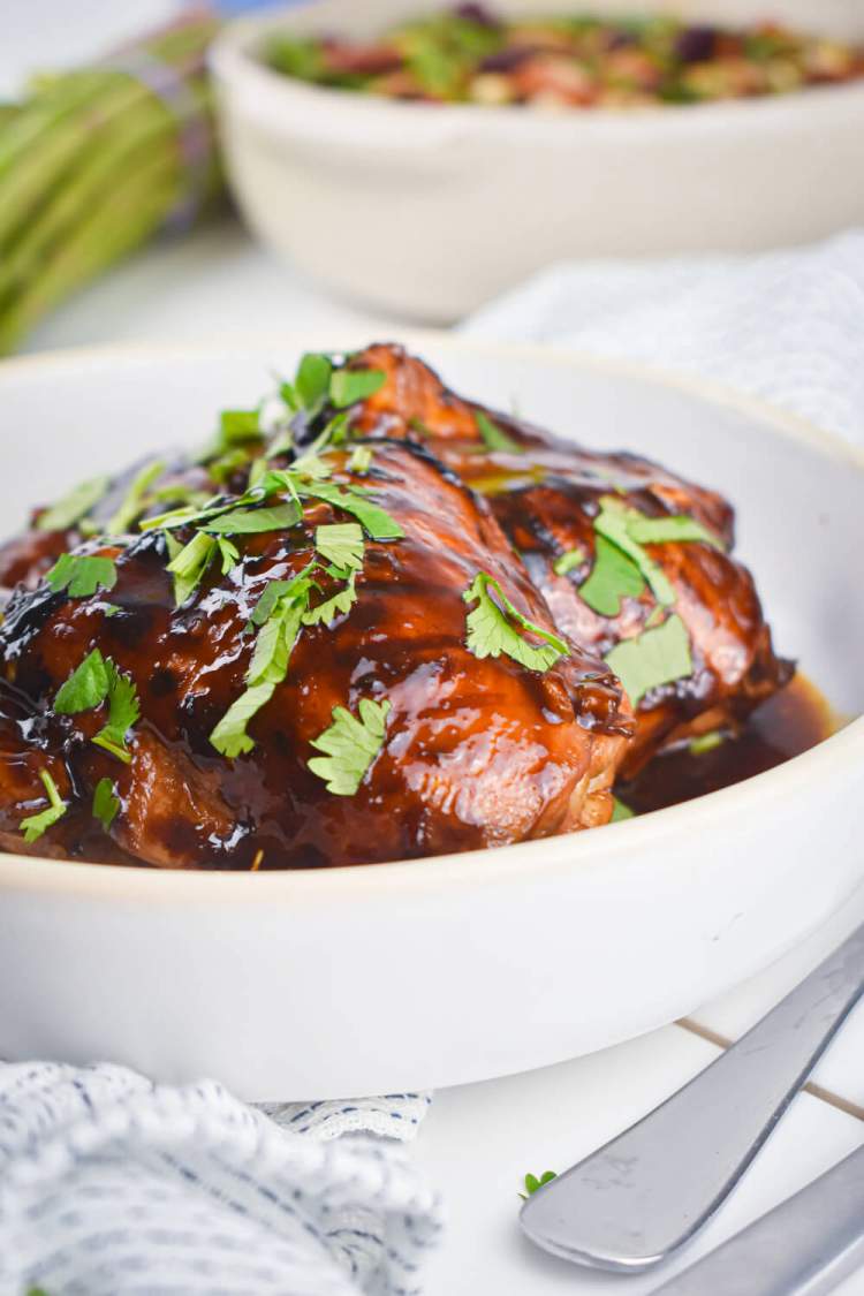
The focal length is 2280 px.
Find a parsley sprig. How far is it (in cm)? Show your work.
Pixel: (97, 692)
Edge pixels: (81, 662), (131, 758)
Apparent size = sqrt((131 - 81)^2 + (758 - 662)^2) = 108 px
Physical size: about 1.8 cm
Depth = focal length * physical size / apparent size = 2280 * 1.8 / 108 = 38.0 cm
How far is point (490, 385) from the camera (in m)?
0.558
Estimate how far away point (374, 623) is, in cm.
37.4
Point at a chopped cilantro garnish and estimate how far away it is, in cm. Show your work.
Pixel: (264, 660)
Edge pixels: (227, 756), (305, 568)
Apparent size = sqrt((305 - 227)^2 + (756 - 568)^2) = 204 px
Physical size: about 3.3 cm
Depth = focal length * physical size / apparent size = 2280 * 3.3 / 204 = 36.9 cm
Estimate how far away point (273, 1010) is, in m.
0.362
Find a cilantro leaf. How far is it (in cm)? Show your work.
Pixel: (631, 547)
Edge pixels: (601, 497), (672, 603)
Apparent size = sqrt((672 - 601)^2 + (603 - 497)^2) = 128 px
Physical size: about 2.5 cm
Depth = focal length * physical size / apparent size = 2280 * 2.5 / 128 = 44.5 cm
